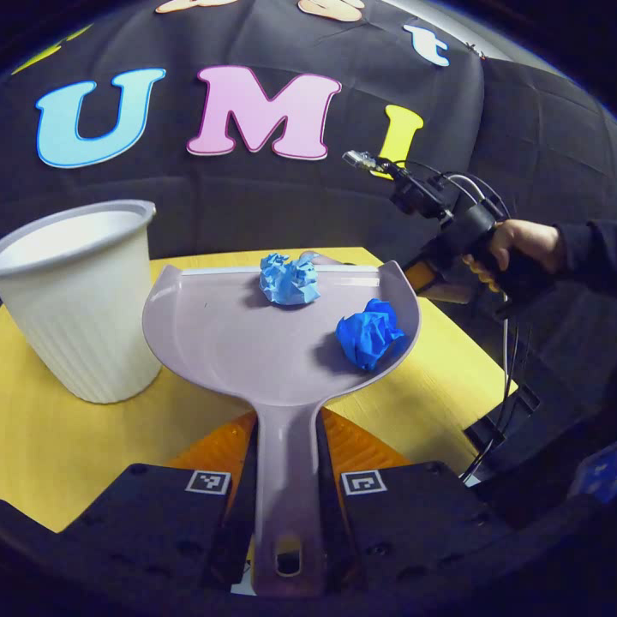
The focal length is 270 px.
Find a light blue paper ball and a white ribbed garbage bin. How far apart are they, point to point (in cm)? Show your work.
Light blue paper ball: at (288, 279), depth ≈ 18.6 cm
White ribbed garbage bin: at (80, 292), depth ≈ 15.4 cm
Offset across the image ≈ 14.6 cm
Depth offset = 18.6 - 15.4 = 3.2 cm
Distance = √(offset across the image² + depth offset²) = √(14.6² + 3.2²) = 14.9 cm
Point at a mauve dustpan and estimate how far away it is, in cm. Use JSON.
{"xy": [252, 334], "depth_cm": 17.8}
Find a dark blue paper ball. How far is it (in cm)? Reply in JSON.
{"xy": [370, 332], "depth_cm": 15.4}
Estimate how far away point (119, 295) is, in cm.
19.3
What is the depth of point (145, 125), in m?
0.334
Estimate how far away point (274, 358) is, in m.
0.168
